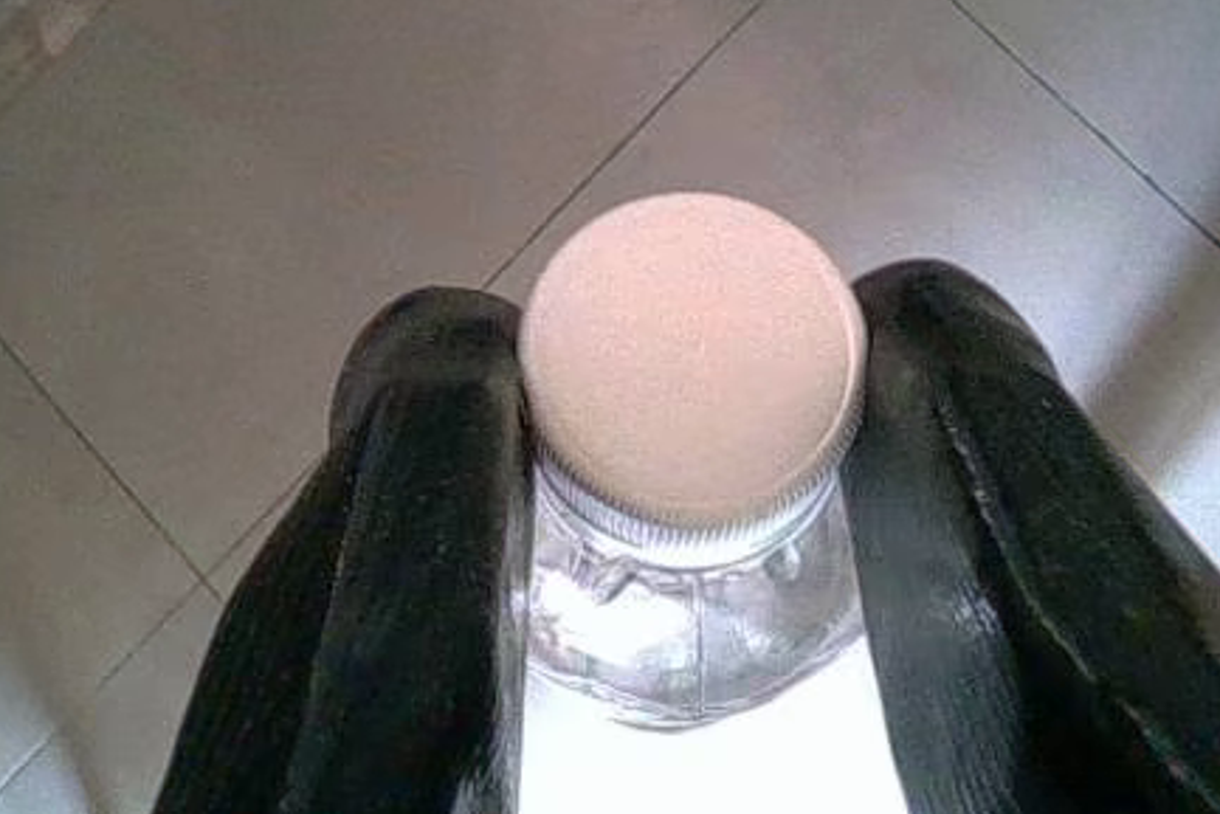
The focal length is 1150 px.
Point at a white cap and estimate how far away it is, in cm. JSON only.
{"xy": [694, 333], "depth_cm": 8.6}
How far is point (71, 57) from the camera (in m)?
0.780
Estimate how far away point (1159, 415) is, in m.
0.621
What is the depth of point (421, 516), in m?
0.066
